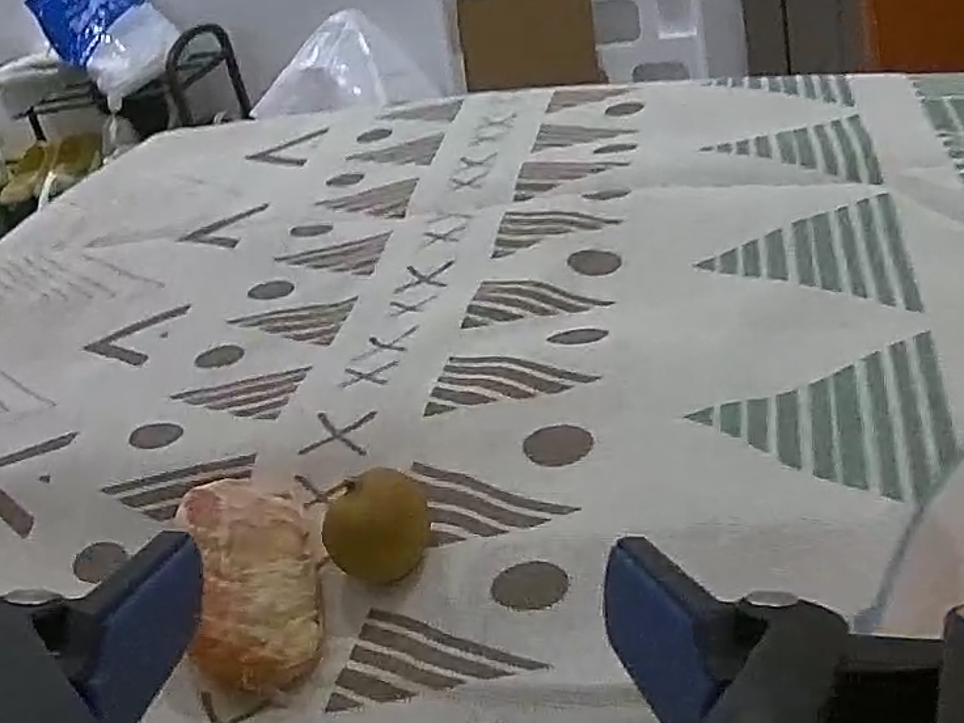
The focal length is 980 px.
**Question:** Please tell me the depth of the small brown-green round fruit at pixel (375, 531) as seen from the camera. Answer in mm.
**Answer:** 234 millimeters

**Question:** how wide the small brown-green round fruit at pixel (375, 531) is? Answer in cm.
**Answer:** 2.8 centimeters

